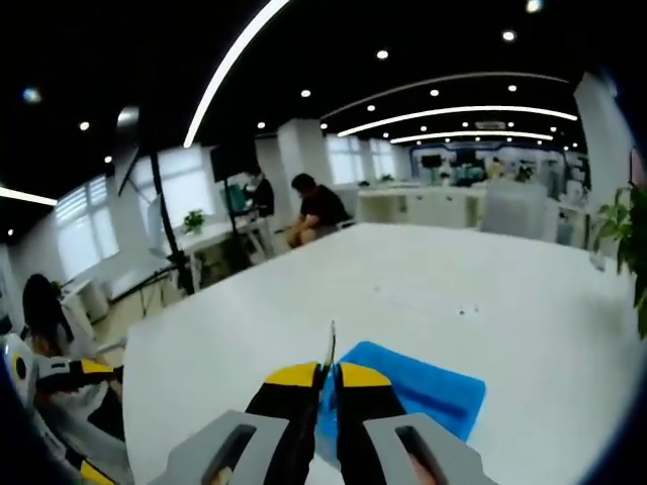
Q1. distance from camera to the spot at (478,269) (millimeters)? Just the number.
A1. 460

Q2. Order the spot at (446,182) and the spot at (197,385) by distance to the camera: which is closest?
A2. spot at (197,385)

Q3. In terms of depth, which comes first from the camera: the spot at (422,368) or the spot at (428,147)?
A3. spot at (422,368)

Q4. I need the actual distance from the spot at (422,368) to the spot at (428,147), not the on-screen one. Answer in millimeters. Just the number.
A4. 5862

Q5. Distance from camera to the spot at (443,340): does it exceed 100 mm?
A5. yes

